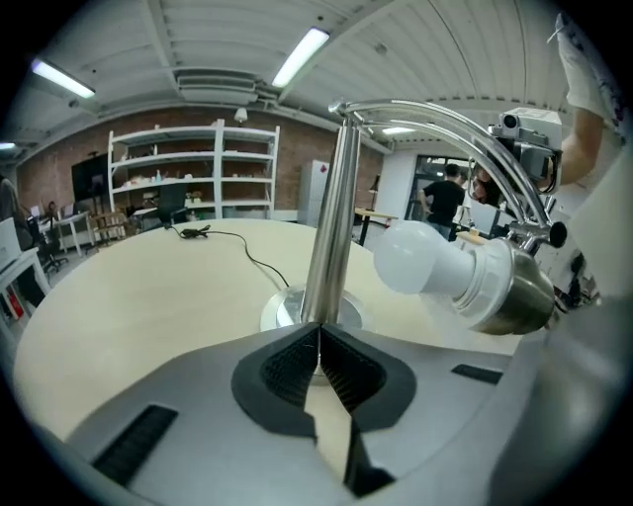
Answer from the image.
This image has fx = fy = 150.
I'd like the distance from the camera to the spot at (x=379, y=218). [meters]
~5.092 meters.
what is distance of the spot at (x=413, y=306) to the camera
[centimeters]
~23.9 centimeters.
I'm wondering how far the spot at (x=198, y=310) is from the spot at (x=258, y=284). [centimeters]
~10.9 centimeters.
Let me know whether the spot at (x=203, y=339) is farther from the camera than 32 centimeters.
Nope.
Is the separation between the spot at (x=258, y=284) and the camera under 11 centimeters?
Nope.
